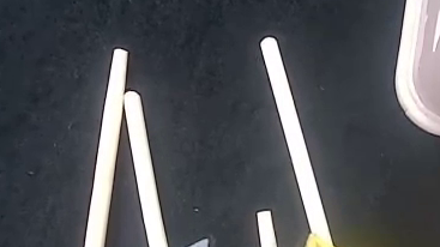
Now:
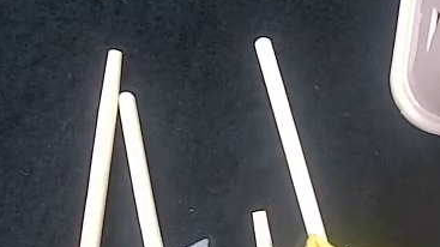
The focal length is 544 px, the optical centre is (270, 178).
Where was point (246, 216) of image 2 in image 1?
[251, 216]
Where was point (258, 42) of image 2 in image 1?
[264, 42]
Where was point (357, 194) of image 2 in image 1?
[362, 195]
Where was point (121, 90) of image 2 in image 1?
[127, 89]
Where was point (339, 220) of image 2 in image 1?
[344, 220]
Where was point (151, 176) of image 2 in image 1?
[156, 176]
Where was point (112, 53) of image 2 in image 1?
[117, 52]
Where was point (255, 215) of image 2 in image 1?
[260, 215]
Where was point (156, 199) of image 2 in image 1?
[161, 198]
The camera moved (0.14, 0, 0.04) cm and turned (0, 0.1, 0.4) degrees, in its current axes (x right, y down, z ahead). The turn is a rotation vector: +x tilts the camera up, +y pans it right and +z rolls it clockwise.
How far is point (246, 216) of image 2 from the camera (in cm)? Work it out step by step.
Same point in image 1: (251, 216)
Lens distortion: small
With the camera's turn undone = (251, 216) rotated by (0, -0.1, -0.4) degrees = (250, 216)
Disparity in x = 250 - 246 = 4 px, too small to triangulate
Depth by eye ≈ 17.6 cm
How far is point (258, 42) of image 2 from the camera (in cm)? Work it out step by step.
Same point in image 1: (264, 42)
Lens distortion: small
With the camera's turn undone = (264, 42) rotated by (0, -0.1, -0.4) degrees = (262, 42)
Disparity in x = 262 - 258 = 4 px, too small to triangulate
Depth by eye ≈ 19.0 cm
